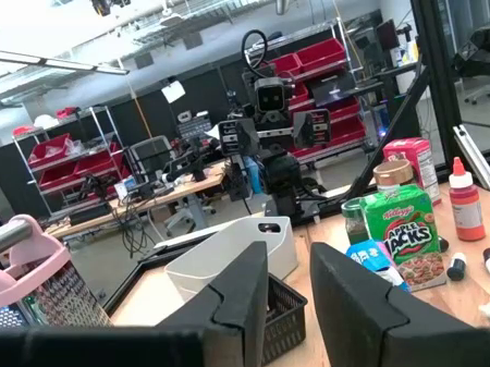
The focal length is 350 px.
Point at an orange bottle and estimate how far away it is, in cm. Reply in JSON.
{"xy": [464, 190], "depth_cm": 47.7}
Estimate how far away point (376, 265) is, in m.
0.27
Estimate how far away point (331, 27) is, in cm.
440.9
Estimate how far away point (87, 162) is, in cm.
440.5
